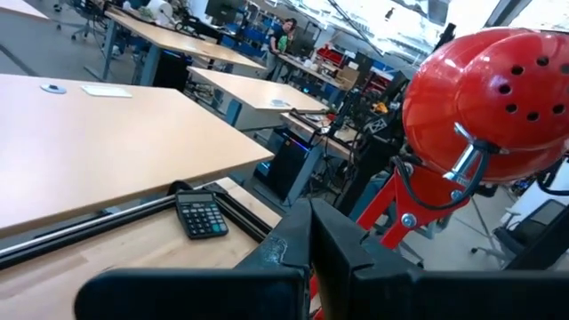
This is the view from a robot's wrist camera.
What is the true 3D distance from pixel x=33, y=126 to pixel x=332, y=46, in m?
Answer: 5.11
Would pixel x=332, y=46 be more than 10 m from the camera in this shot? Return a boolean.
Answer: false
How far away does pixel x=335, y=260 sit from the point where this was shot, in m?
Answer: 0.07
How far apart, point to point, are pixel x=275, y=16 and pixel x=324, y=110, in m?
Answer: 3.00
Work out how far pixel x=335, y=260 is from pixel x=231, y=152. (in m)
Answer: 1.24
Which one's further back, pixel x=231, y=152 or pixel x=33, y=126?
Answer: pixel x=231, y=152
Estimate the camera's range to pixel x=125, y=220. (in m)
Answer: 0.68
